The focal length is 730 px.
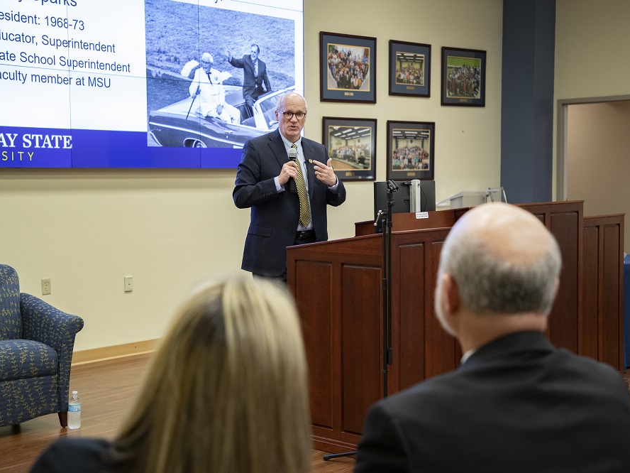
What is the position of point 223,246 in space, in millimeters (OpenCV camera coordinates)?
(-784, 88, 6270)

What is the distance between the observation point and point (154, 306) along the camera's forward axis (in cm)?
585

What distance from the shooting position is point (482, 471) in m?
1.11

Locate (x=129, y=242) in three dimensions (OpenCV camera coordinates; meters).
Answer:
(-1.44, 0.05, 5.68)

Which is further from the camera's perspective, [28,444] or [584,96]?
[584,96]

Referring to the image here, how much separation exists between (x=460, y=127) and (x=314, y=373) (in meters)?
5.07

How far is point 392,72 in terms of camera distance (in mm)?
7309

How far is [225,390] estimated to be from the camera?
86 centimetres

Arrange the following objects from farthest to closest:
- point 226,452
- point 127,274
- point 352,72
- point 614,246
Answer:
1. point 352,72
2. point 127,274
3. point 614,246
4. point 226,452

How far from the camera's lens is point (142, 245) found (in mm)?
5749

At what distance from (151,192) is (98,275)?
30.5 inches

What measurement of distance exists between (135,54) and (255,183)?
6.72ft

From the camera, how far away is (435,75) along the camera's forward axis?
7709mm

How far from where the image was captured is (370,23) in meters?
7.18

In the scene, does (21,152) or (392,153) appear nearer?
(21,152)

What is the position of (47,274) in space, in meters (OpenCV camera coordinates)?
(-1.93, 0.27, 5.27)

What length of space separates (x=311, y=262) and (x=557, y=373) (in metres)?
2.42

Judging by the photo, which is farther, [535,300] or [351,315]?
[351,315]

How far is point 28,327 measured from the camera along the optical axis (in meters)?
4.27

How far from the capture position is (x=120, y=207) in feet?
18.4

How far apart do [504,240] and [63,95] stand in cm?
454

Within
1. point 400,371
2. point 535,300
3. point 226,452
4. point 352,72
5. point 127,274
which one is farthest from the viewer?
point 352,72

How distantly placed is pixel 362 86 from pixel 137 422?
21.3ft
